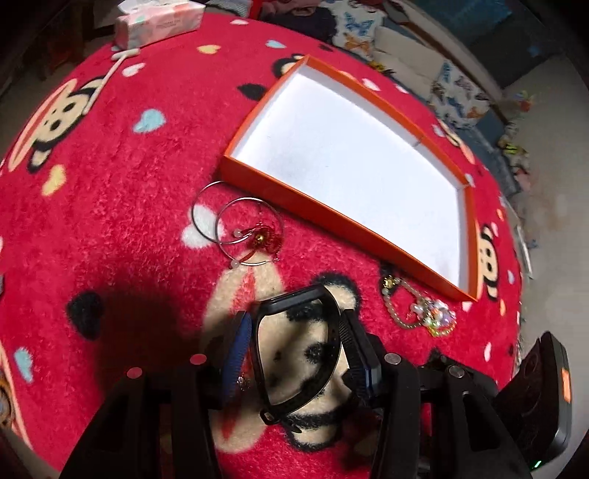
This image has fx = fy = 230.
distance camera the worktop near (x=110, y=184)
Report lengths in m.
The picture puts the worktop near (x=110, y=184) at a depth of 0.12 metres.
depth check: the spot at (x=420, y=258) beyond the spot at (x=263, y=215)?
yes
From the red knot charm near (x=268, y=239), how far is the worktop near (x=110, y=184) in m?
Measured point to point, the red knot charm near (x=268, y=239) and the worktop near (x=110, y=184) are 0.13 metres apart.
